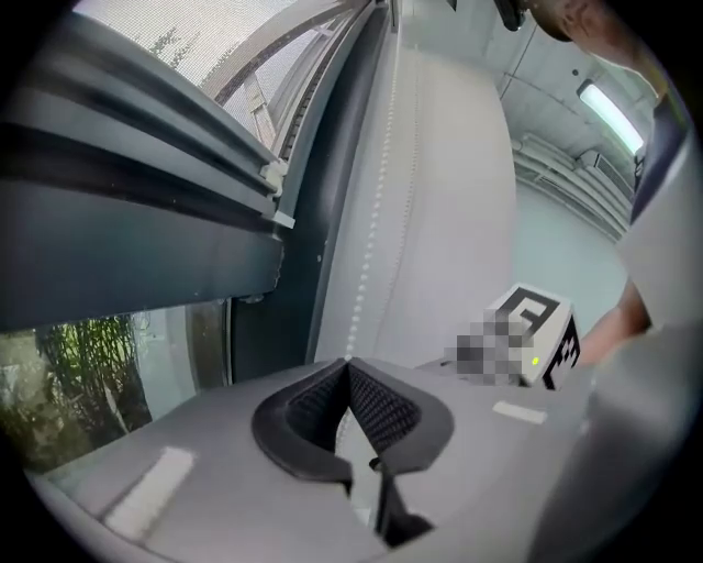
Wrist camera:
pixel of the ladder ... not in view
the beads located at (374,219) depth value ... 20 centimetres
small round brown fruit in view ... NO
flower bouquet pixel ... not in this picture
